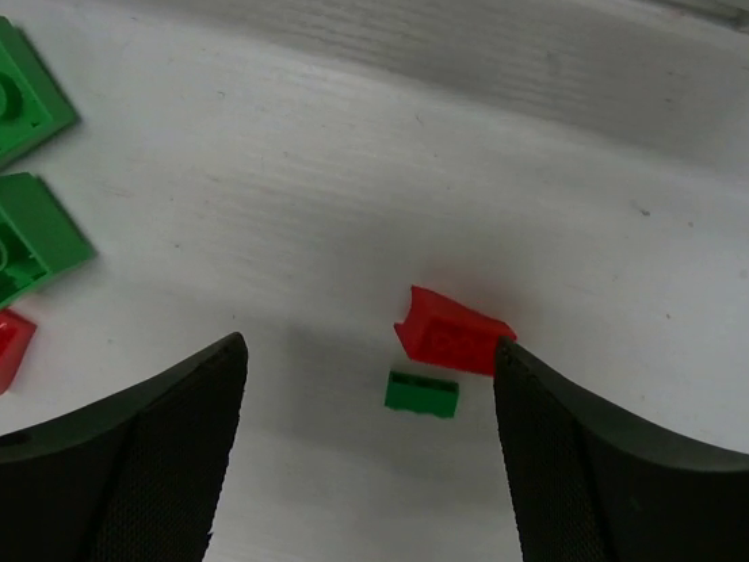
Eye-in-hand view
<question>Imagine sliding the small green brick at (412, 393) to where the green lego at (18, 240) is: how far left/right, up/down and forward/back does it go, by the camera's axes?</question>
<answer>Left: 0.119 m, up: 0.049 m and back: 0.019 m.</answer>
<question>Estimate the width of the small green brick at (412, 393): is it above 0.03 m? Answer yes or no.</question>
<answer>No.</answer>
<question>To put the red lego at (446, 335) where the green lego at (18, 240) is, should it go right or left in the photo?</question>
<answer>Left.</answer>
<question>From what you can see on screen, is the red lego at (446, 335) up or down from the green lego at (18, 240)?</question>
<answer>Down.</answer>
